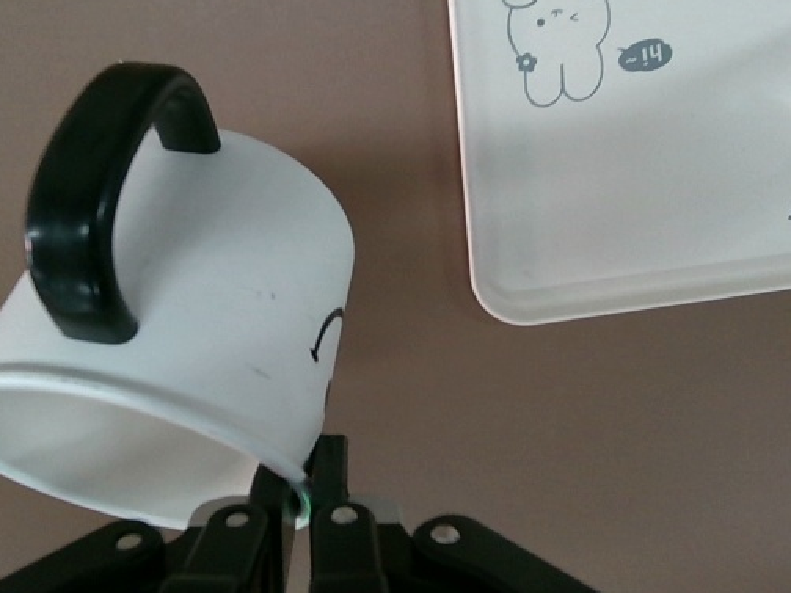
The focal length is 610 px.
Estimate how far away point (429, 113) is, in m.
0.320
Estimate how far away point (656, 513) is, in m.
0.404
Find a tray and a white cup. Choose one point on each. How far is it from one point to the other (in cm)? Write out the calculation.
Tray: at (648, 30), depth ≈ 31.0 cm
White cup: at (154, 363), depth ≈ 11.0 cm
Difference in the image plane ≈ 23.1 cm
Depth difference = 31.0 - 11.0 = 20.0 cm
Straight-line distance = √(difference in the image plane² + depth difference²) = √(23.1² + 20.0²) = 30.6 cm
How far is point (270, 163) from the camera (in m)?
0.150
